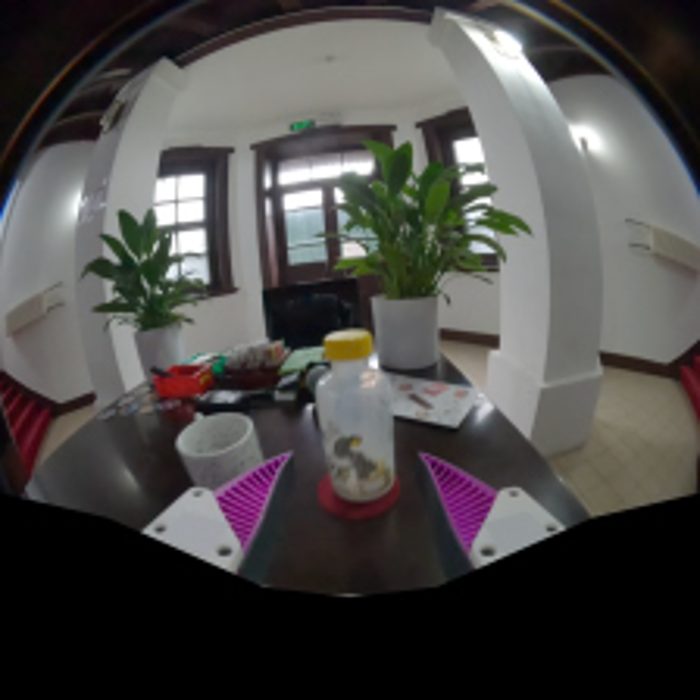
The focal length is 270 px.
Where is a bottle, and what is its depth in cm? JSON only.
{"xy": [354, 401], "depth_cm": 21.7}
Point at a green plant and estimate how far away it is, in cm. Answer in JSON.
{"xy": [145, 292], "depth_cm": 56.0}
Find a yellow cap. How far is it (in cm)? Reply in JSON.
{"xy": [342, 345], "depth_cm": 21.5}
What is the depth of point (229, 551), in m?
0.06
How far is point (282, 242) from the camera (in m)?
3.45
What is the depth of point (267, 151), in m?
2.83
